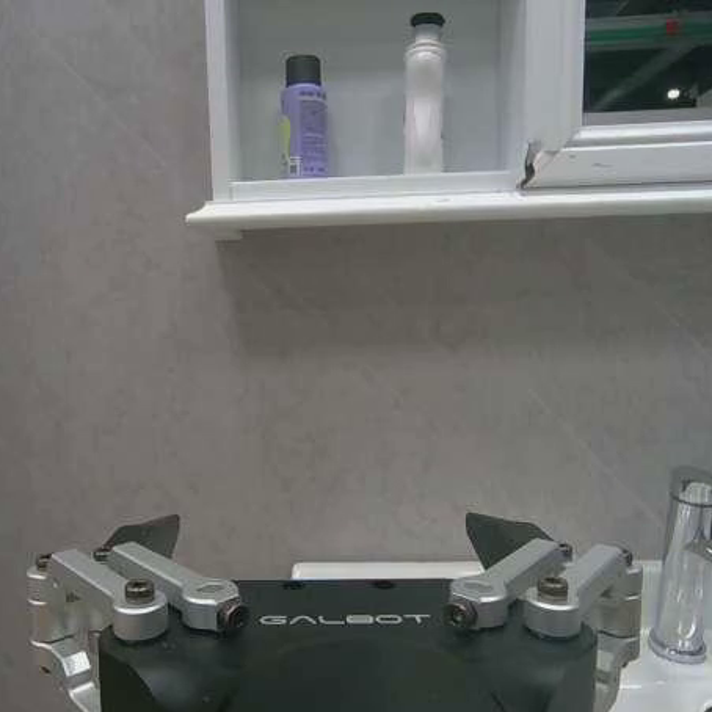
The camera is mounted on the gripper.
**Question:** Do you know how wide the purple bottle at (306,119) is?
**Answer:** 41 mm

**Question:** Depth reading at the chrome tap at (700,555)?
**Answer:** 559 mm

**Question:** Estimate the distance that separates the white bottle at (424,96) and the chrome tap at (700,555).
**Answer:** 487 mm

